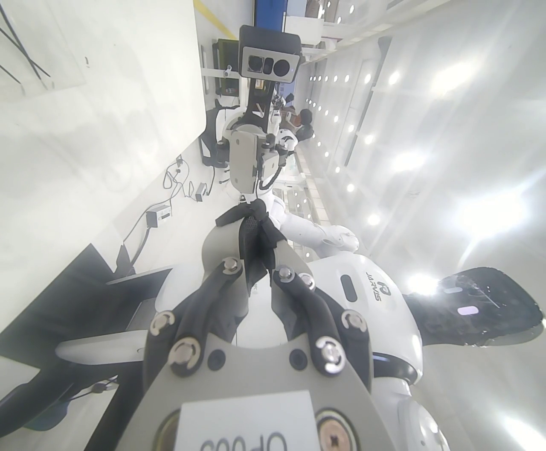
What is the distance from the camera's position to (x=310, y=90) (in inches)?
242.51

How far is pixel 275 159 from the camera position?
0.21 metres

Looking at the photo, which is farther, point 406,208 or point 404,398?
point 406,208

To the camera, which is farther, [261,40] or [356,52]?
[356,52]

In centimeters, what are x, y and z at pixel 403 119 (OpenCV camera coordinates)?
(317.3, -234.4, 427.8)

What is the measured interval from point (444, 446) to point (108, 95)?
796mm

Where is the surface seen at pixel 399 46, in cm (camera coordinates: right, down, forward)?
(322.0, -415.7, 446.1)

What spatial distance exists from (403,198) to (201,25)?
4673mm

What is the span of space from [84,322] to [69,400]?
0.37 meters

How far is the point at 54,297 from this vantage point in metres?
0.53

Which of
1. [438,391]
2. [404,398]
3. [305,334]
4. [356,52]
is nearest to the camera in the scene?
[305,334]

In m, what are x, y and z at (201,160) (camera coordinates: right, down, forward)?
(-0.803, -0.837, 2.512)

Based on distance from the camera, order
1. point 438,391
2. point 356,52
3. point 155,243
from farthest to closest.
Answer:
point 356,52
point 438,391
point 155,243

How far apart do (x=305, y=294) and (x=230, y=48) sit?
3427mm

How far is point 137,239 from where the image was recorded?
4.670 feet

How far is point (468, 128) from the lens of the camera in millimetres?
3203

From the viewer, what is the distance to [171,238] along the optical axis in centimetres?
191.6

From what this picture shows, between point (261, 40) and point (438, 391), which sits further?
point (438, 391)

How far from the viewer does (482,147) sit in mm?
3012

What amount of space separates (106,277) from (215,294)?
2.733 feet

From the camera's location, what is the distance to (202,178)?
259.8 centimetres

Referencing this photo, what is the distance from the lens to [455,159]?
3344 millimetres

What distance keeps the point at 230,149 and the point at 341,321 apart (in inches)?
7.14
